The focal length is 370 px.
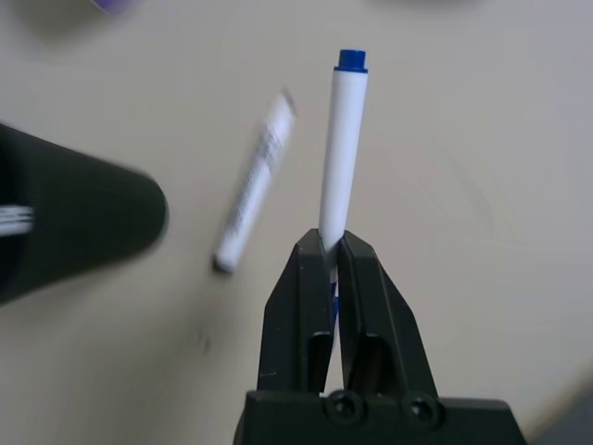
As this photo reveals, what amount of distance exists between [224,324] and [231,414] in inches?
2.56

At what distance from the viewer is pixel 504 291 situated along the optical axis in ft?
0.720

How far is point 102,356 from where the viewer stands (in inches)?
10.38

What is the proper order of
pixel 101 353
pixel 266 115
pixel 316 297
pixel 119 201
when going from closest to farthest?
pixel 316 297
pixel 119 201
pixel 266 115
pixel 101 353

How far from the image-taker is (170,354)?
25.6 centimetres

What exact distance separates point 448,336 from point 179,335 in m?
0.179

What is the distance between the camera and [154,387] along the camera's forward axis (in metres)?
0.260

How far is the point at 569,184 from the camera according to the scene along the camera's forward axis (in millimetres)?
208

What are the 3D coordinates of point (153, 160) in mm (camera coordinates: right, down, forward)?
(-96, -43, 244)

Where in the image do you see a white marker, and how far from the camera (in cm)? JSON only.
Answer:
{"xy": [338, 158], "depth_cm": 10.9}

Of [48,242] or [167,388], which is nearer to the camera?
[48,242]

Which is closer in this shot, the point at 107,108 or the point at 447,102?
the point at 447,102

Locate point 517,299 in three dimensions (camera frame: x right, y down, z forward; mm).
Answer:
(134, 45, 219)

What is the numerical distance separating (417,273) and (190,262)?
5.85 inches

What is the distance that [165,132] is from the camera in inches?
9.50

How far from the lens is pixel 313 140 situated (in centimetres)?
22.8

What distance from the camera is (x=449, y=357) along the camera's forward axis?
0.228 metres

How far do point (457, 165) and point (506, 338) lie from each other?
111 mm
